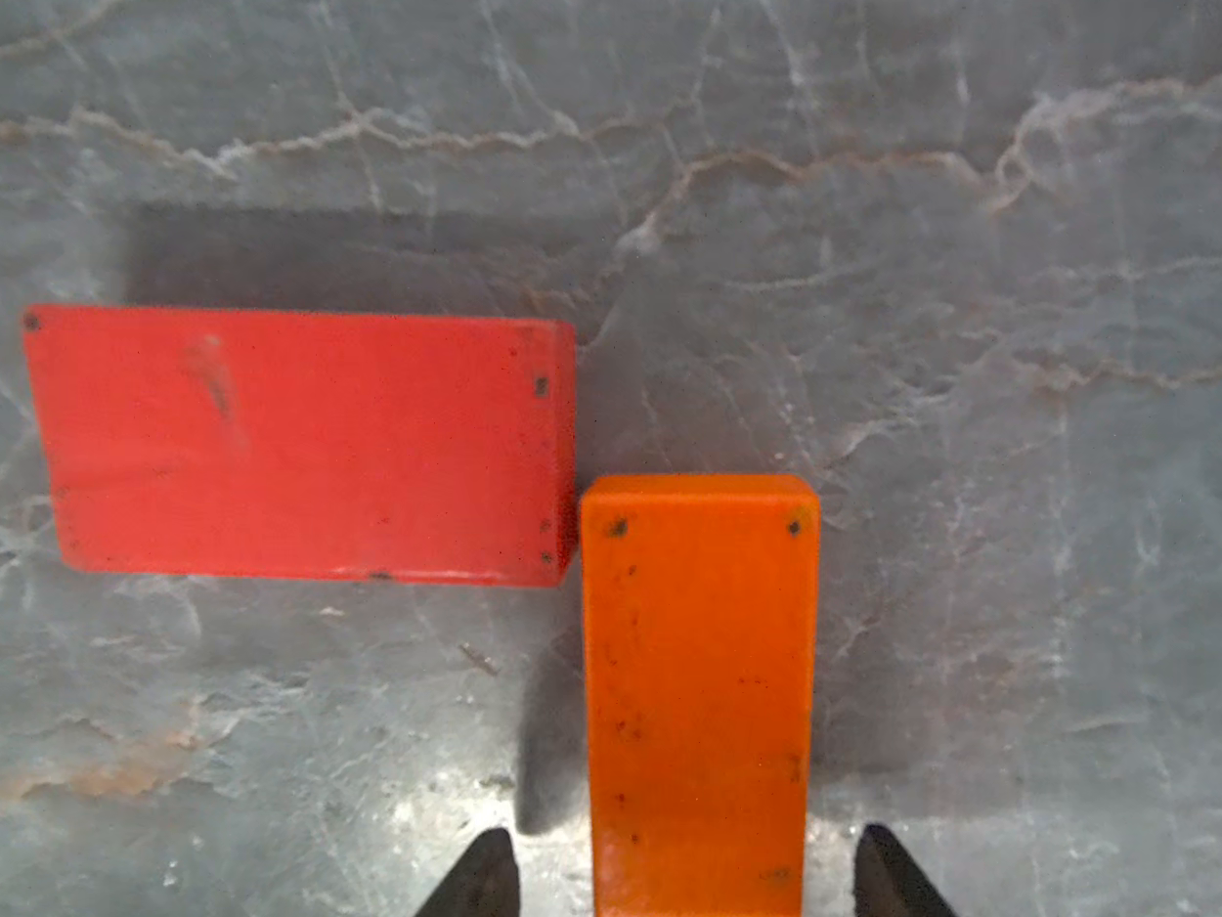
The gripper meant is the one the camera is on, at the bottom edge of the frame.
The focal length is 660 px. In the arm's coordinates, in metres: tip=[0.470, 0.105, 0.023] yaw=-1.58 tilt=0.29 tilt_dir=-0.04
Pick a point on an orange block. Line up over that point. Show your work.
Orange block: at (700, 886)
Spot straight below the gripper: (692, 881)
Error right in the picture ≈ 0.001 m
Error up in the picture ≈ 0.010 m
Picture right, in the arm's axes = (cos(yaw), sin(yaw)) = (cos(-1.58), sin(-1.58)) = (-0.009, -1.000)
Picture up, in the arm's axes = (-sin(yaw), cos(yaw)) = (1.000, -0.009)
Move = error right * picture right + error up * picture up = 0.001 * (-0.009, -1.000) + 0.010 * (1.000, -0.009) = (0.010, -0.001) m
Goal = tip + move = (0.470, 0.105) + (0.010, -0.001) = (0.480, 0.104) m
Length of the move = sqrt(0.010^2 + (-0.001)^2) = 0.010 m
Lined up before moving (within 0.02 m)? 0.010 < 0.02, so yes
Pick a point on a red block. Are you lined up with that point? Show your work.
Red block: at (257, 442)
Spot straight below the gripper: (692, 881)
Error right in the picture ≈ -0.052 m
Error up in the picture ≈ 0.060 m
Picture right, in the arm's axes = (cos(yaw), sin(yaw)) = (cos(-1.58), sin(-1.58)) = (-0.009, -1.000)
Picture up, in the arm's axes = (-sin(yaw), cos(yaw)) = (1.000, -0.009)
Move = error right * picture right + error up * picture up = -0.052 * (-0.009, -1.000) + 0.060 * (1.000, -0.009) = (0.060, 0.051) m
Goal = tip + move = (0.470, 0.105) + (0.060, 0.051) = (0.530, 0.156) m
Length of the move = sqrt(0.060^2 + 0.051^2) = 0.079 m
Lined up (within 0.02 m)? 0.079 >= 0.02, so no
